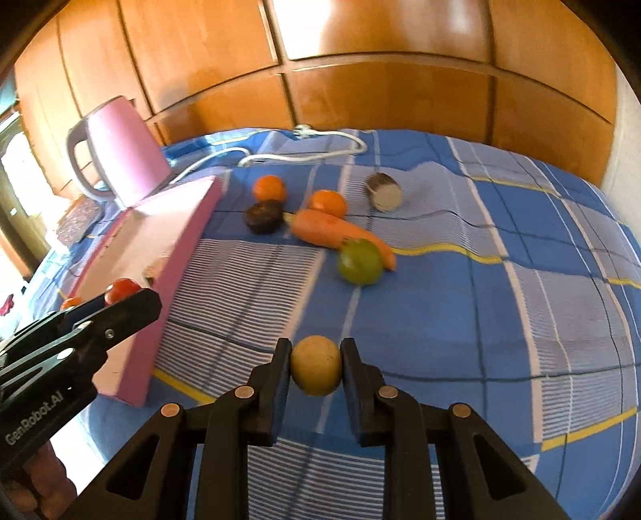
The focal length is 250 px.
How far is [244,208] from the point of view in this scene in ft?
0.930

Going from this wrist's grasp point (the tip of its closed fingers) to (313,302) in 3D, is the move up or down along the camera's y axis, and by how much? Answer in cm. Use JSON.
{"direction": "up", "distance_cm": 2.0}

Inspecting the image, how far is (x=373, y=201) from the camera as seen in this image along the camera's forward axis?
22.7 centimetres

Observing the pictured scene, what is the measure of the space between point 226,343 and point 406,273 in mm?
143

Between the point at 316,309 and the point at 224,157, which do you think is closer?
the point at 316,309

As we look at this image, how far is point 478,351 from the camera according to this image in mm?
126

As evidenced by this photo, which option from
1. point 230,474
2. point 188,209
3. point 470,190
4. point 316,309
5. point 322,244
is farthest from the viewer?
point 188,209

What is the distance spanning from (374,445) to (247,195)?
1.015 ft

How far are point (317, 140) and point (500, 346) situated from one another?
0.395 metres

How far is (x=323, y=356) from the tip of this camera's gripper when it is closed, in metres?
0.027

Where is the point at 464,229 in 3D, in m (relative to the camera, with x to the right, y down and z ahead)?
(0.138, -0.047, 0.195)

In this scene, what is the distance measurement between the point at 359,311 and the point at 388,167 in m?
0.222

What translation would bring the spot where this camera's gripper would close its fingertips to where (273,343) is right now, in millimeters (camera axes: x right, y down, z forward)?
(-29, 6, 30)

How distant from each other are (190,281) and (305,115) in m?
0.390

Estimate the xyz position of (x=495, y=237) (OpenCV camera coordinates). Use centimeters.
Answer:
(17.2, -4.0, 18.6)

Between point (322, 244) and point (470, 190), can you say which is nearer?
point (322, 244)

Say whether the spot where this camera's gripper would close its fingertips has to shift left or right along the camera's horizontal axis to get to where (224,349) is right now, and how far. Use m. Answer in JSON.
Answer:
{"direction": "left", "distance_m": 0.064}

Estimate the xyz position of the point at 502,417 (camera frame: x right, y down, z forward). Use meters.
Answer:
(0.107, 0.078, 0.093)

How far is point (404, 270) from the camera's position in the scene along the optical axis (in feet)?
0.597

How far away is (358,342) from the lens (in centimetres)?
15.0

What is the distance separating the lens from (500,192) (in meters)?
0.230

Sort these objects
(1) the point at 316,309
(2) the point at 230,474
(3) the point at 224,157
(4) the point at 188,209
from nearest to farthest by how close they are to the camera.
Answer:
(2) the point at 230,474 → (1) the point at 316,309 → (4) the point at 188,209 → (3) the point at 224,157

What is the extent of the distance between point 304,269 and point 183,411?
150 mm

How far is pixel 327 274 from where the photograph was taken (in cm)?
19.4

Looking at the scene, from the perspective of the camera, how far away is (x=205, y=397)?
5.40 inches

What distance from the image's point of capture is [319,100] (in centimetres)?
37.5
